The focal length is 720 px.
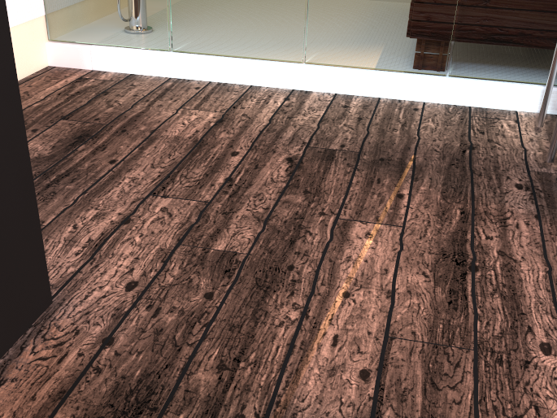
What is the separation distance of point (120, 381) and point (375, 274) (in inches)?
30.6

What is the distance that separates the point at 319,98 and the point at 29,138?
135 cm

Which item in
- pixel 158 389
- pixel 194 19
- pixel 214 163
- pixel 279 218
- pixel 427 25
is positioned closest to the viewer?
pixel 158 389

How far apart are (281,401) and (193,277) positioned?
1.74 ft

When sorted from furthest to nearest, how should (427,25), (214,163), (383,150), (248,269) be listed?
(427,25)
(383,150)
(214,163)
(248,269)

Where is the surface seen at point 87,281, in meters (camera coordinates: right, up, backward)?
(-0.51, -0.19, -1.93)

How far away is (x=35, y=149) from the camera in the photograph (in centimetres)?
275

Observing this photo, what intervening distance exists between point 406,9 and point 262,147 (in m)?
1.03

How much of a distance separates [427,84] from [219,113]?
3.27ft

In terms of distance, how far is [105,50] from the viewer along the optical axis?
3.69 m

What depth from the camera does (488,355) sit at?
5.60 ft

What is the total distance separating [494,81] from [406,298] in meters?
1.79

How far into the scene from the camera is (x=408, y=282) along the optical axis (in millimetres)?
1981

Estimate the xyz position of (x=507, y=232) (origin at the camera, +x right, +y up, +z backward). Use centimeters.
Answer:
(72, -8, -226)

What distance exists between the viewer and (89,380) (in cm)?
158

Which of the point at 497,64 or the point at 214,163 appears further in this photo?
the point at 497,64

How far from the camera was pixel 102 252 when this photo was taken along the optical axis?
2071 millimetres

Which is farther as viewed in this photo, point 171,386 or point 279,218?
point 279,218

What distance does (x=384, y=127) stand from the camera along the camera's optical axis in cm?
311

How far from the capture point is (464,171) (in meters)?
2.70

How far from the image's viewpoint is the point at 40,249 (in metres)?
1.73

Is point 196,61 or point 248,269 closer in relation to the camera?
point 248,269

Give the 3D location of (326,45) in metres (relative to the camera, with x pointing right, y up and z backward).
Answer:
(0.23, 0.79, -3.45)
